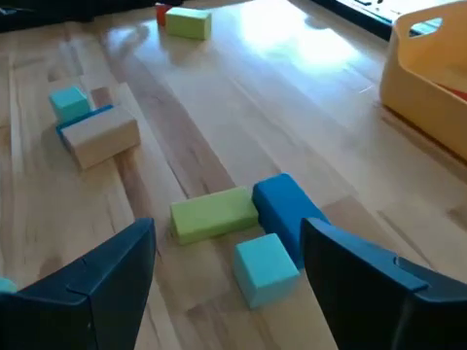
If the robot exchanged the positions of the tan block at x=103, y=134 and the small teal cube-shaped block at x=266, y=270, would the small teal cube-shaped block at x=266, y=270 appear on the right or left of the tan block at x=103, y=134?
left
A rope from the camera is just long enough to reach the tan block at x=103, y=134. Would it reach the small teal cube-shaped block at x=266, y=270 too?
yes
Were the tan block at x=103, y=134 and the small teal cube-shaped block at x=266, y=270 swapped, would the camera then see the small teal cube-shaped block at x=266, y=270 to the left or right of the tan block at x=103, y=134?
left
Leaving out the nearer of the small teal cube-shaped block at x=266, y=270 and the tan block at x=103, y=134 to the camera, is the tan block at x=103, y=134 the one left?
yes
